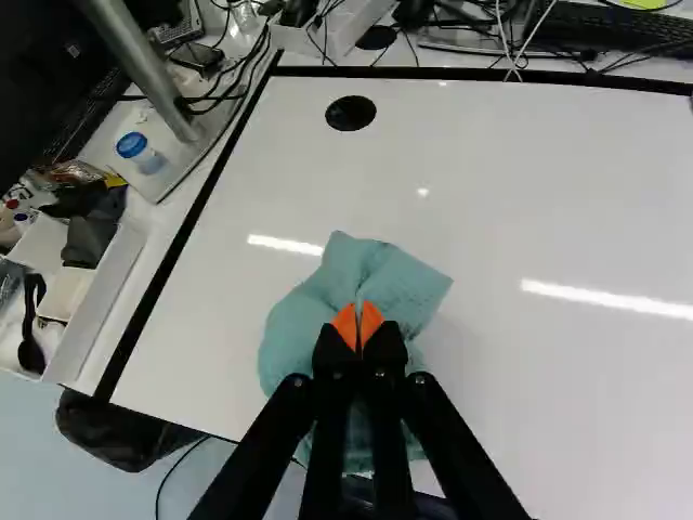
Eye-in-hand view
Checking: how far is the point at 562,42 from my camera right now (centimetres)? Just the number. 42.3
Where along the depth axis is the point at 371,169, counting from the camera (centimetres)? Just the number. 37.4
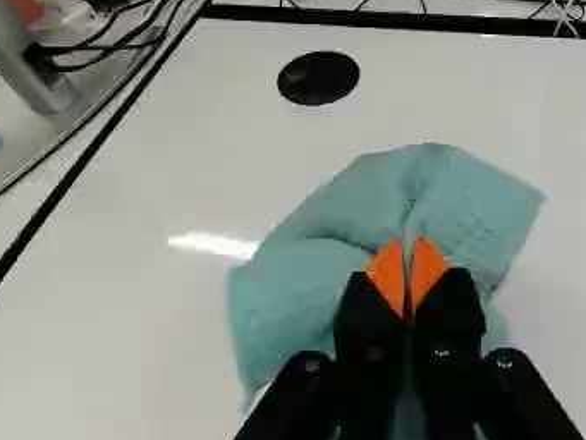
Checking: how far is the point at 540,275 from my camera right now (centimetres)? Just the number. 25.7
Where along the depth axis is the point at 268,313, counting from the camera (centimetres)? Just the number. 18.5
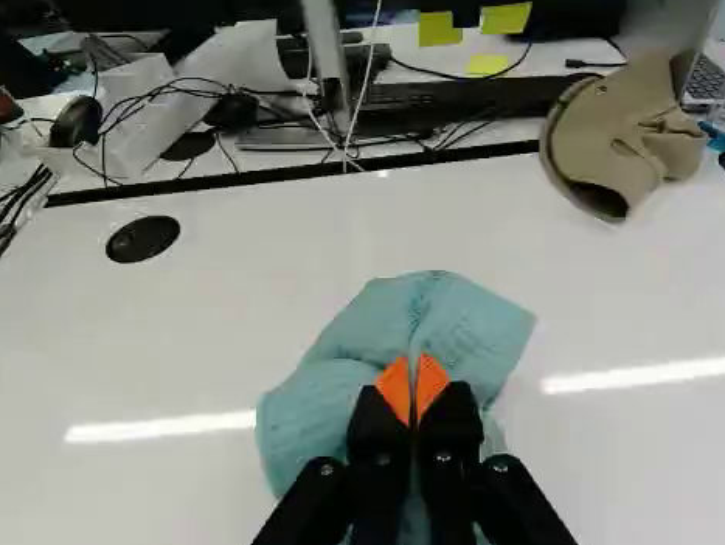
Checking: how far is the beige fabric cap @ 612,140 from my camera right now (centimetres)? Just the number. 47.6
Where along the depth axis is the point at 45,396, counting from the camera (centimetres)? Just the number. 35.2
